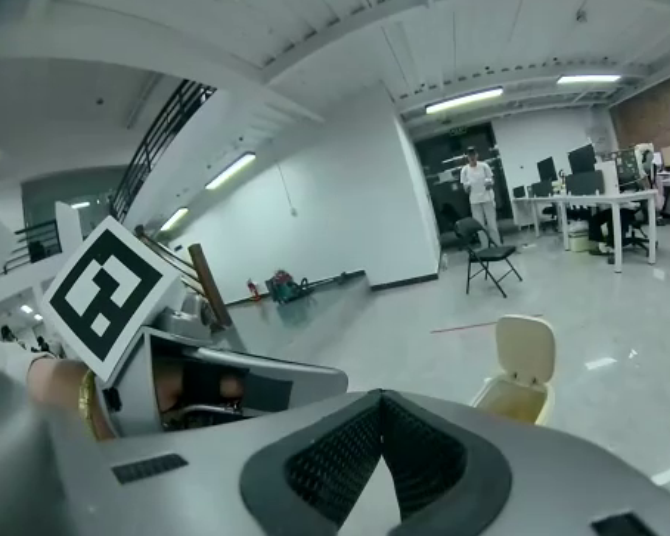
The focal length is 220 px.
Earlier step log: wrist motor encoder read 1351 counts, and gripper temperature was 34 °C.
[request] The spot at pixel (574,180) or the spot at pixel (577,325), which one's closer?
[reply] The spot at pixel (577,325).
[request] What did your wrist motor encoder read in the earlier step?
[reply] My wrist motor encoder read 1351 counts.
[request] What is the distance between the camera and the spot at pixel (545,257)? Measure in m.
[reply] 2.04 m.
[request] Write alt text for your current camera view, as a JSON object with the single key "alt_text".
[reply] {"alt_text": "Wide-angle view from a gripper camera of a white-walled workspace with a standing person, a folding chair, desks with monitors and an open cream container."}
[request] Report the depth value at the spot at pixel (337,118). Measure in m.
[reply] 2.98 m.
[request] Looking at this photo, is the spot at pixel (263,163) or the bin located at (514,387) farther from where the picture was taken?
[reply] The spot at pixel (263,163).
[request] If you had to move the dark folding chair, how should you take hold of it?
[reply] Grip the top of its backrest firmly.
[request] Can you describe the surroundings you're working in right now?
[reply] I'm in a bright indoor space with white walls, a glossy pale floor and long ceiling lights. A person in light clothing stands near a dark folding chair, with desks and monitors off to the right. Close to me are a black-and-white square marker and an open cream container with its lid up.
